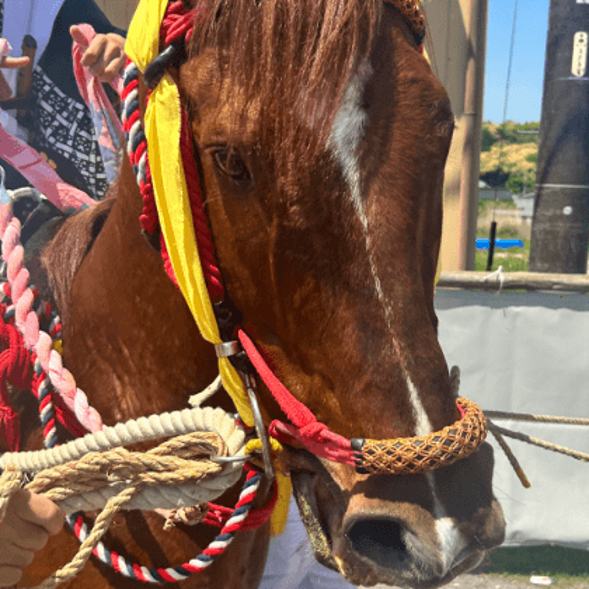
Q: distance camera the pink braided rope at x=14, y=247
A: About 0.992 m.
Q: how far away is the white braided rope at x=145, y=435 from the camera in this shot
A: About 0.870 m.
